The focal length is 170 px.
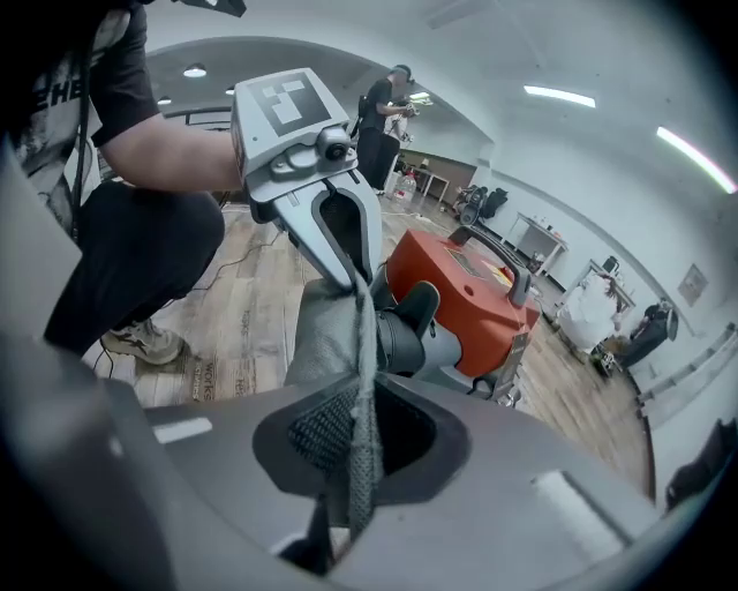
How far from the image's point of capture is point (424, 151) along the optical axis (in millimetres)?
4817

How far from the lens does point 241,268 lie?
0.687m

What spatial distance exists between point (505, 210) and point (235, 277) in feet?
17.264

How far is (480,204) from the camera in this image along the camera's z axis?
2.985 meters

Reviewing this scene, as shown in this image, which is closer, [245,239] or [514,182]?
[245,239]

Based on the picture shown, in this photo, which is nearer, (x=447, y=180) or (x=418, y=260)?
(x=418, y=260)

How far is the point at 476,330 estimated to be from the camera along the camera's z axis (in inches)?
5.87

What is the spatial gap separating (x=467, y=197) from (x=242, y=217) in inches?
150.28

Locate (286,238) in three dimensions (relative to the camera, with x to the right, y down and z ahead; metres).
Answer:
(-0.490, -0.299, 0.960)

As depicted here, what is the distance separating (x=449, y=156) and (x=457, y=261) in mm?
6210

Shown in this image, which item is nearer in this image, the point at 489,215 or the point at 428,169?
the point at 489,215

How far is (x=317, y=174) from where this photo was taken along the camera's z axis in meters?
0.130

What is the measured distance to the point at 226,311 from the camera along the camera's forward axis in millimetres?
518

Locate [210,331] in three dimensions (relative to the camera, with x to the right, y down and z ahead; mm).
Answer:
(-516, 140, 443)

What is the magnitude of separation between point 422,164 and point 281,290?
21.431 ft

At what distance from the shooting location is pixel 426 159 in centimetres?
502.4

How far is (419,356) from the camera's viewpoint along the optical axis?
15.1 centimetres
